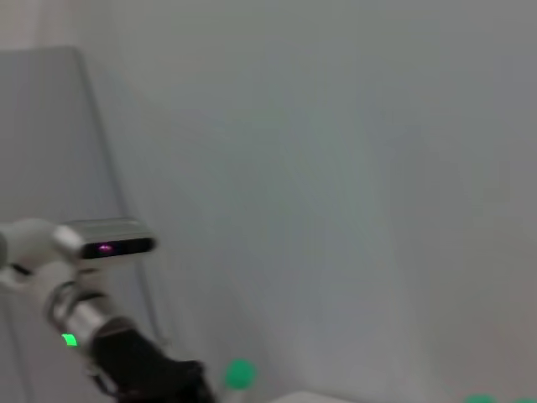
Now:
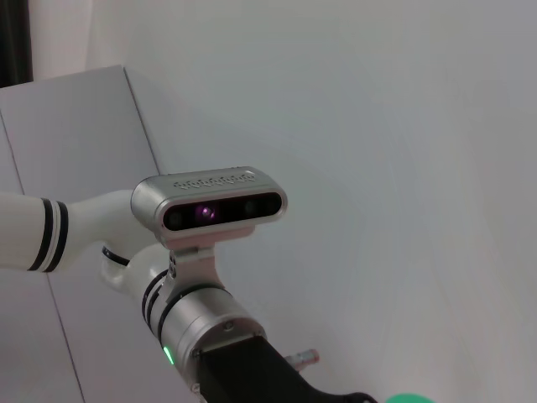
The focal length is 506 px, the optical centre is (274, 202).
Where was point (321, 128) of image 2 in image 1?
[262, 137]
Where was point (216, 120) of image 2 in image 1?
[168, 115]
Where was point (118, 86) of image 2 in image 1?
[72, 68]
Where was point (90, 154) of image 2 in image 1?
[38, 132]
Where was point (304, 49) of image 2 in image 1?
[253, 67]
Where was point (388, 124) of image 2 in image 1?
[317, 143]
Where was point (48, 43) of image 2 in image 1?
out of view
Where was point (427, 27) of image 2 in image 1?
[353, 69]
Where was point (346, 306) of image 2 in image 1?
[271, 294]
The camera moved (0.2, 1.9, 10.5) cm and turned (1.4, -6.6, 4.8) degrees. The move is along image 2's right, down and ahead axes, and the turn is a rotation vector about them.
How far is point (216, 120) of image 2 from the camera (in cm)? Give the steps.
In image 1: (168, 115)
Lens distortion: small
Corrected for the turn = (168, 115) rotated by (-1.4, 6.6, -4.8) degrees = (222, 136)
Disparity in y = 136 − 120 = 16 px
Pixels from centre = 136 − 202 = -66 px
Depth = (focal length × move down − pixels from centre × move ahead) ÷ disparity = (506 × 1.9 − (-66) × 10.5) ÷ 16 = (961.4 − (-693)) ÷ 16 = 1654.4 ÷ 16 = 103.4 cm
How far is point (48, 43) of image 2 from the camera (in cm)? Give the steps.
In image 1: out of view, so can't triangulate
Depth ≈ 215.0 cm
